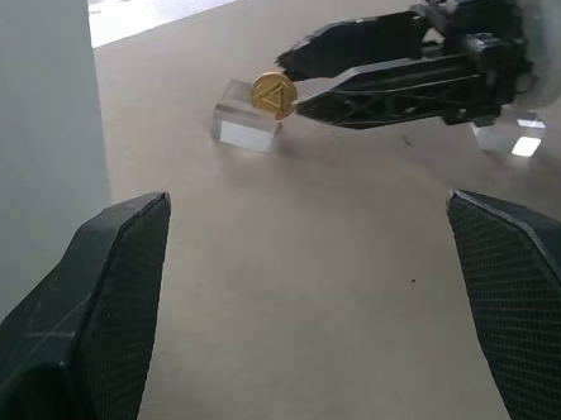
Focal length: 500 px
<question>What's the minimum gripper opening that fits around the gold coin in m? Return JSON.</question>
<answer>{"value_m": 0.021}</answer>
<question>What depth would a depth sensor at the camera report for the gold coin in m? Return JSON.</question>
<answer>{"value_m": 0.242}</answer>
